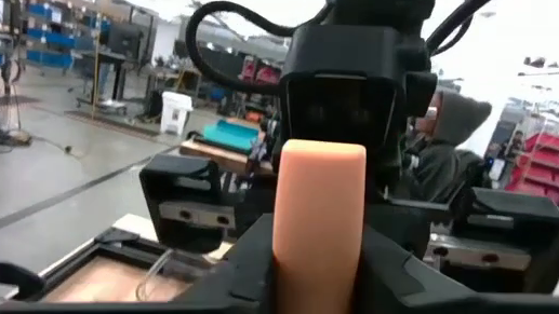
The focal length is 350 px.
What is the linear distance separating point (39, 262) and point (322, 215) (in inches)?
91.13

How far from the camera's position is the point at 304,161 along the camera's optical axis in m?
0.077

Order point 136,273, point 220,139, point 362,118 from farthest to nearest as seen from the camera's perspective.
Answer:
point 220,139 → point 136,273 → point 362,118

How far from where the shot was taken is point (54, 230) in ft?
7.269

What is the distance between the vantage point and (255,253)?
0.076 m

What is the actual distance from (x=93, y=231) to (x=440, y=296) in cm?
264.7

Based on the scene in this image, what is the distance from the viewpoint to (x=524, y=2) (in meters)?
4.256

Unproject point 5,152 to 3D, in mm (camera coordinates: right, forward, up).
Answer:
(-2573, 3218, 41)

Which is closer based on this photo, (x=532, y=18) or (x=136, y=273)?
(x=136, y=273)

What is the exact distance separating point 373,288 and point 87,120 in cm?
575.6

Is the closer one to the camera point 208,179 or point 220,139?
point 208,179

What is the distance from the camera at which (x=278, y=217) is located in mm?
79

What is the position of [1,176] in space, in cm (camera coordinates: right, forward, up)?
(-222.4, 273.0, -15.5)

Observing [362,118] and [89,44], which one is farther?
[89,44]

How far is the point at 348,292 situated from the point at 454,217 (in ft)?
0.342

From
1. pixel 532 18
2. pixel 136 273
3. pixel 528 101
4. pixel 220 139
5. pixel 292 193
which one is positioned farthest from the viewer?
pixel 528 101

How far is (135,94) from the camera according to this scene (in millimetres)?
5365

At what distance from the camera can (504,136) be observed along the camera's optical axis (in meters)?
4.982

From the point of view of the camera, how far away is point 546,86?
470.8 centimetres

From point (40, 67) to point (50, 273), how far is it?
228.05 inches

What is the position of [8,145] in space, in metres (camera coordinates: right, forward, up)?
(-2.695, 3.401, 0.118)

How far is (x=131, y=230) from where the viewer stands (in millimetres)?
699

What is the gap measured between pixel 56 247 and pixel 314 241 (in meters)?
2.442
